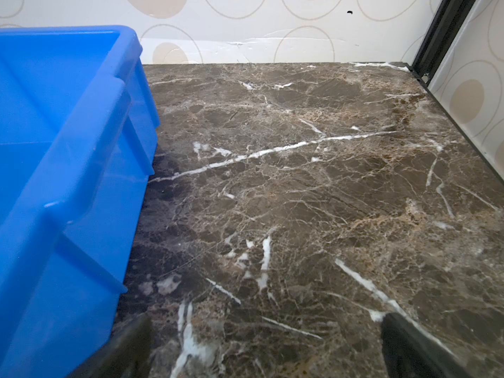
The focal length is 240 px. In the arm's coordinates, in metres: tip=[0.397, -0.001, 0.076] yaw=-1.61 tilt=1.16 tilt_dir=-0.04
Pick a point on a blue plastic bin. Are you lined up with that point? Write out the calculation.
Blue plastic bin: pixel (43, 114)
Spot straight below the gripper: (264, 353)
Offset right in the image ≈ -0.208 m
Offset up in the image ≈ 0.174 m
Image right, in the arm's axes = (cos(yaw), sin(yaw)) = (cos(-1.61), sin(-1.61)) = (-0.039, -0.999)
Image up, in the arm's axes = (-sin(yaw), cos(yaw)) = (0.999, -0.039)
Move = offset right × image right + offset up × image up = -0.208 × (-0.039, -0.999) + 0.174 × (0.999, -0.039) = (0.182, 0.201) m
Goal = tip + move = (0.397, -0.001) + (0.182, 0.201) = (0.579, 0.200) m
Distance to move = √(0.182² + 0.201²) = 0.271 m
Lined up (within 0.02 m)? 0.271 ≥ 0.02, so no
